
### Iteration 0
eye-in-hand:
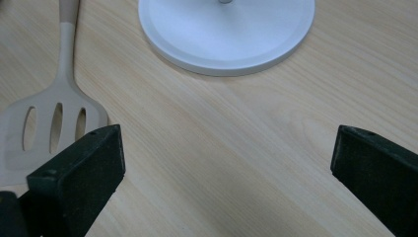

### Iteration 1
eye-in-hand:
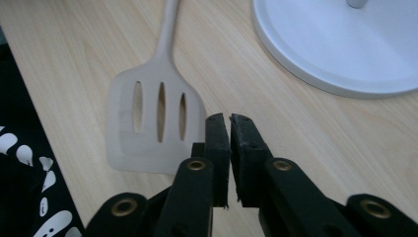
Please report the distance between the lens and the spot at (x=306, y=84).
Approx. 201 mm.
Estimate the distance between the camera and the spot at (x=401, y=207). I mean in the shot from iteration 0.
Approx. 65 mm.
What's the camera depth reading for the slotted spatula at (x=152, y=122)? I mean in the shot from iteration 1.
Approx. 156 mm.
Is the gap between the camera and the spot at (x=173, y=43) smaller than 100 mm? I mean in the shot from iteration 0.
No.
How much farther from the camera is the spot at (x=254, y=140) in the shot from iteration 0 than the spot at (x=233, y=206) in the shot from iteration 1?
30 mm.
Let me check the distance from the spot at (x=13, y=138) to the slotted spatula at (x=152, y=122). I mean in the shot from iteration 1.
Approx. 156 mm.
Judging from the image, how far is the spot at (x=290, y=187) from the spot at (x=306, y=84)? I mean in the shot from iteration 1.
Approx. 166 mm.
